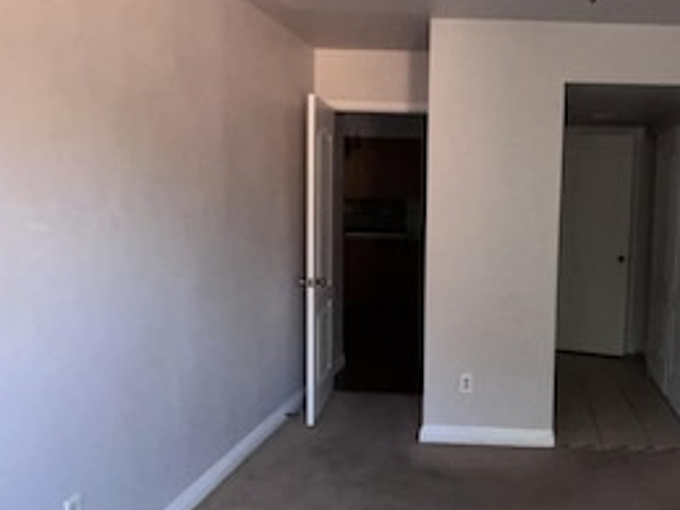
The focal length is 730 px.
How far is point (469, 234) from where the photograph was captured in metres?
3.97

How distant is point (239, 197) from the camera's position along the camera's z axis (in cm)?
386

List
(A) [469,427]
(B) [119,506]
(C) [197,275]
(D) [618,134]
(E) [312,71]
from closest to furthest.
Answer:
(B) [119,506]
(C) [197,275]
(A) [469,427]
(E) [312,71]
(D) [618,134]

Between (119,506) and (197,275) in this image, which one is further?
(197,275)

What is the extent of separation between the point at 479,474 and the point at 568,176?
3380 millimetres

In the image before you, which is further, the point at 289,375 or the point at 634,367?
the point at 634,367

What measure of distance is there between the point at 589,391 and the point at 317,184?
247cm

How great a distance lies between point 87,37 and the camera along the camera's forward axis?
2608 mm

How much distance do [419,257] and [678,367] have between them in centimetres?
392

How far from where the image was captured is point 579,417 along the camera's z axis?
4.48 m

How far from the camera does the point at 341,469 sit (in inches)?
149

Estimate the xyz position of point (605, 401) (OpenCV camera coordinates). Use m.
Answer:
(1.86, 1.03, 4.79)

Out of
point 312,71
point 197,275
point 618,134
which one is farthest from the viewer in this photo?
point 618,134

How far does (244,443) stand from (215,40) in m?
2.02

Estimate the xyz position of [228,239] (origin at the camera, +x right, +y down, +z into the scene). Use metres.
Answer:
(-0.50, -0.08, 3.77)

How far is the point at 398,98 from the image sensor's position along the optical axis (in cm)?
483

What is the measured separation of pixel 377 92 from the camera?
15.9ft

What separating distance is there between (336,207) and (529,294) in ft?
6.00

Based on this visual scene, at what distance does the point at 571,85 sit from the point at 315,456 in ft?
8.04

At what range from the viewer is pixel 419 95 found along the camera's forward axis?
4.80 m

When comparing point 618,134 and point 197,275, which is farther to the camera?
point 618,134

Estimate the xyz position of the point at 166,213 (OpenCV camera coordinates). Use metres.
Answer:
(-0.65, -0.17, 3.16)

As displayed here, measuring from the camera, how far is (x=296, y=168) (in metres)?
4.68
